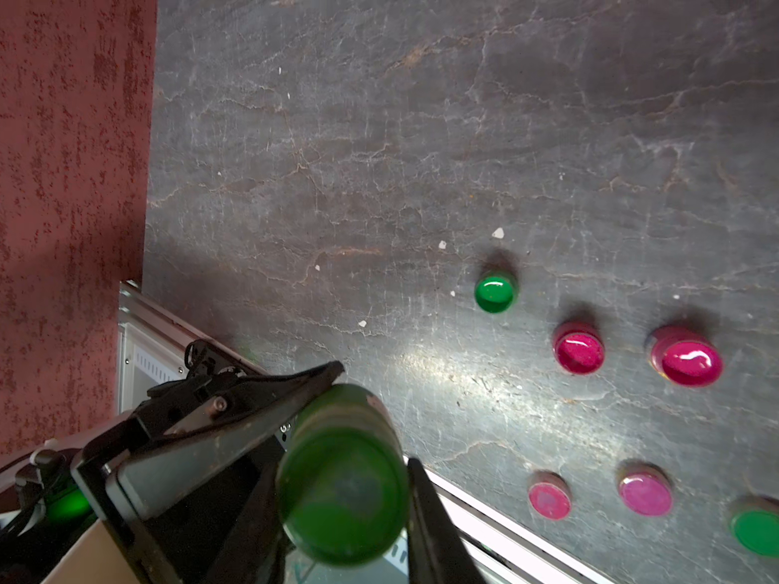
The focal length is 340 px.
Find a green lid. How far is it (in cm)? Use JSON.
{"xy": [340, 511], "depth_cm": 7.9}
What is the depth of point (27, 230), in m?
0.462
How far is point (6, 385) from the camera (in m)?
0.500
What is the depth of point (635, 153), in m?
0.240
